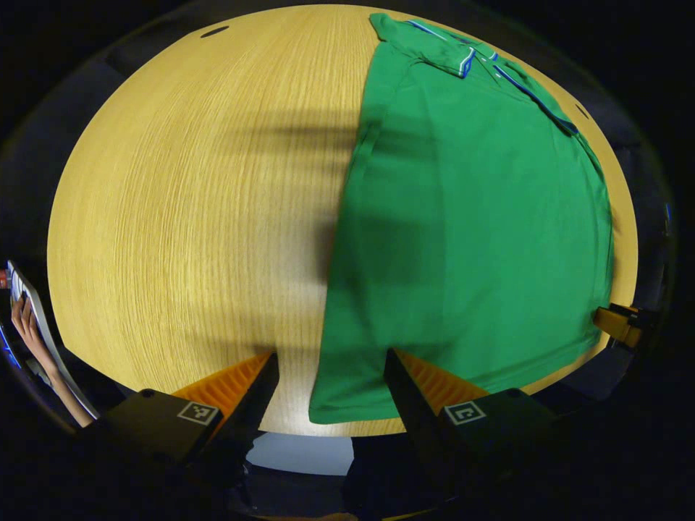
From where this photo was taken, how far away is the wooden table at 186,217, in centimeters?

11.5cm.

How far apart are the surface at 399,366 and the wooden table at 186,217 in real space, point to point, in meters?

0.158m.

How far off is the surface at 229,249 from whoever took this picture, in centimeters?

11.9cm.

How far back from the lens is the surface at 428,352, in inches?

5.1in.

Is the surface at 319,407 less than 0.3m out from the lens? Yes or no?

Yes.

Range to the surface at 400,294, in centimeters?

12.8cm.

